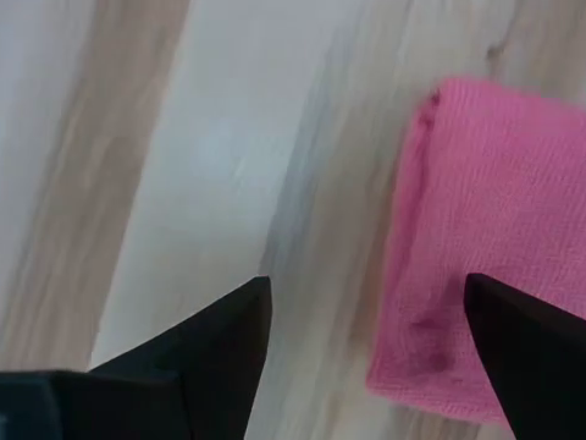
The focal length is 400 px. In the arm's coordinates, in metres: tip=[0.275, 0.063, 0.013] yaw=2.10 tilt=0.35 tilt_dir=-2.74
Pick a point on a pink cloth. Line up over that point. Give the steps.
Pink cloth: at (552, 199)
Going straight down, the gripper lands at: (358, 282)
Error right in the image ≈ 0.057 m
Error up in the image ≈ 0.026 m
Image right, in the arm's axes = (cos(yaw), sin(yaw)) = (cos(2.10), sin(2.10)) = (-0.505, 0.863)
Image up, in the arm's axes = (-sin(yaw), cos(yaw)) = (-0.863, -0.505)
Move = error right × image right + error up × image up = 0.057 × (-0.505, 0.863) + 0.026 × (-0.863, -0.505) = (-0.051, 0.036) m
New position = tip + move = (0.275, 0.063) + (-0.051, 0.036) = (0.224, 0.099) m
Distance to move = √((-0.051)² + 0.036²) = 0.062 m
Lined up already (within 0.02 m)? 0.062 ≥ 0.02, so no
